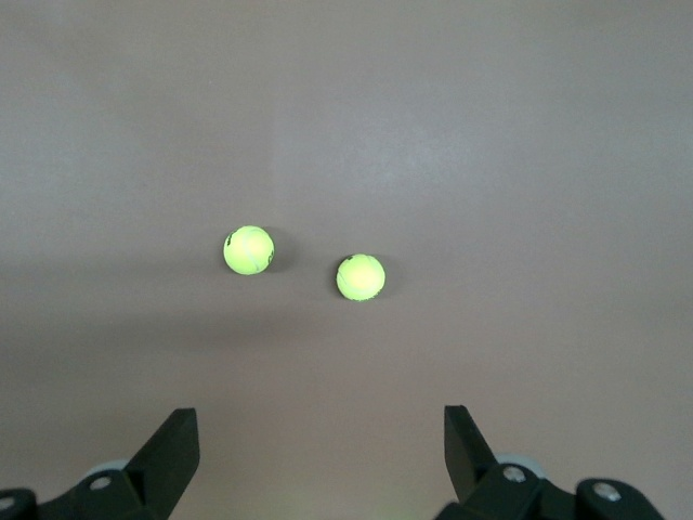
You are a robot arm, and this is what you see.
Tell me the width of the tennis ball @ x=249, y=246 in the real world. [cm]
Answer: 6.5 centimetres.
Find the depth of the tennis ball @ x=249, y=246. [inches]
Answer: 21.6 inches.
